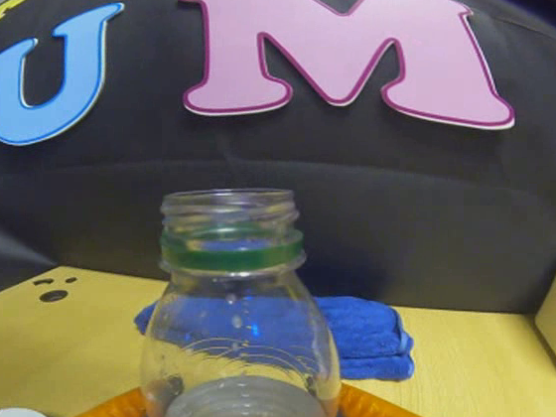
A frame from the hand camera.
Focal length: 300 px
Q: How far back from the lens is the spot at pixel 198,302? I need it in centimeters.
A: The spot at pixel 198,302 sits about 7.7 centimeters away.
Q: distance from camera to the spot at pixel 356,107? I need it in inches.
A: 12.3 inches.
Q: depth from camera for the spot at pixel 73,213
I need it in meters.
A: Around 0.430 meters.
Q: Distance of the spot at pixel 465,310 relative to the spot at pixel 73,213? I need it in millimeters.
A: Roughly 691 millimeters.
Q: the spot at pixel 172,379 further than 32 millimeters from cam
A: yes
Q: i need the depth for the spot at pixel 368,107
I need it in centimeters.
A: Maybe 30.8 centimeters.
